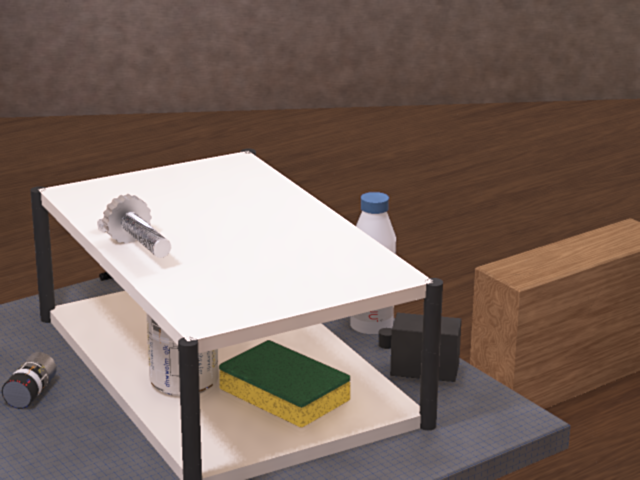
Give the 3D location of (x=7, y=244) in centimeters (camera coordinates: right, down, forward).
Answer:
(-81.2, 1.2, 377.6)

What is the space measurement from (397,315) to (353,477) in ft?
0.770

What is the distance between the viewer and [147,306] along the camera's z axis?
133.4 centimetres

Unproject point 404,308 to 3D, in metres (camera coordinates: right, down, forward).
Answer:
(0.201, 0.163, 3.457)

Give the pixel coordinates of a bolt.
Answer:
(134, 224)

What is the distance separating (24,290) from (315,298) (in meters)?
2.307

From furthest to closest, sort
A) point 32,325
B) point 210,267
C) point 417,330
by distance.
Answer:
point 32,325 → point 417,330 → point 210,267

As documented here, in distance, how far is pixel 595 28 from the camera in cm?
478.4

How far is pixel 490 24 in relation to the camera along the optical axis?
186.53 inches

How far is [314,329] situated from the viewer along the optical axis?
5.214 ft

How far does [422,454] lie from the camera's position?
4.552ft

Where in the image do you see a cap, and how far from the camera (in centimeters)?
(385, 338), 157.5 centimeters

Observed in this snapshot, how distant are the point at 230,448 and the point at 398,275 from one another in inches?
8.96

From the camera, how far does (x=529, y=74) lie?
4824 millimetres

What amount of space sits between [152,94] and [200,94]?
0.508ft

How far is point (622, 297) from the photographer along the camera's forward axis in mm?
3056

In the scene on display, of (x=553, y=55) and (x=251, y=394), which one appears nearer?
(x=251, y=394)

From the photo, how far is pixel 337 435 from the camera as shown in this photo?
4.561ft

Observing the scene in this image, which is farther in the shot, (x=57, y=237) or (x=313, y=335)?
(x=57, y=237)
